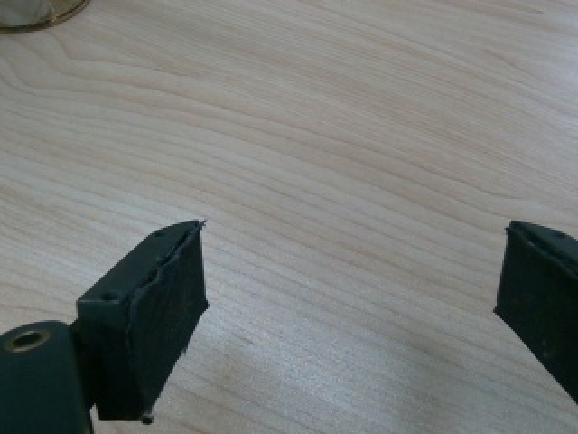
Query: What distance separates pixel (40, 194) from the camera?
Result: Its depth is about 0.157 meters.
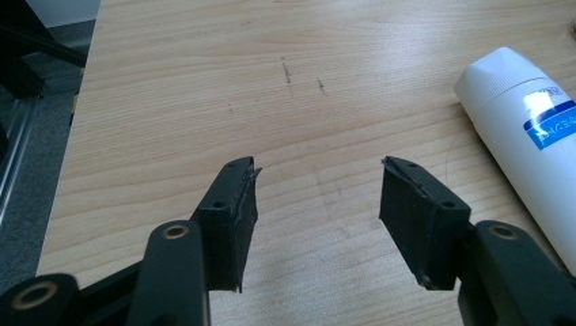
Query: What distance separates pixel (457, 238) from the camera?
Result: Its depth is about 0.071 meters.
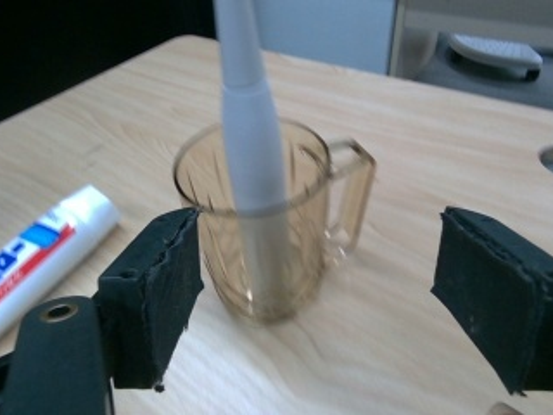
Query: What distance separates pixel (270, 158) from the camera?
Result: Its depth is about 0.152 meters.
